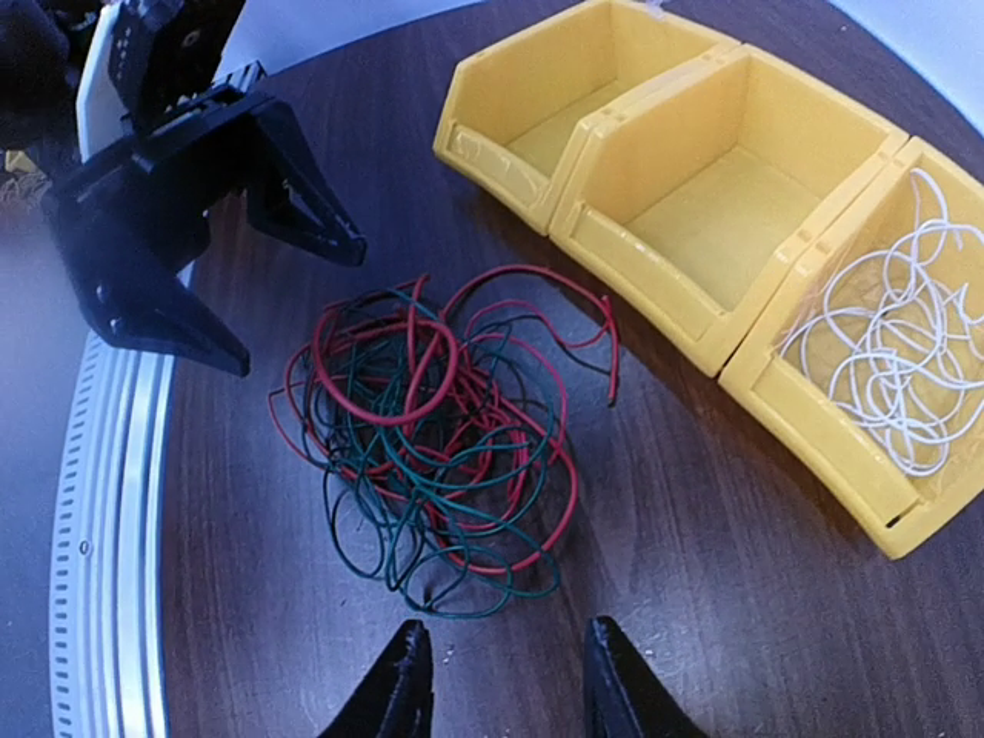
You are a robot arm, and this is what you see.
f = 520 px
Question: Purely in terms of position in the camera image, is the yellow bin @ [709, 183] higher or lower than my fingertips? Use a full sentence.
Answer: The yellow bin @ [709, 183] is higher in the camera image.

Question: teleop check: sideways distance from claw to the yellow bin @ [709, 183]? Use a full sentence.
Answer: Taken left-right from the claw, the yellow bin @ [709, 183] is located 13.4 centimetres right.

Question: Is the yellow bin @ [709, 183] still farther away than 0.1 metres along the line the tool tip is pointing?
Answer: Yes

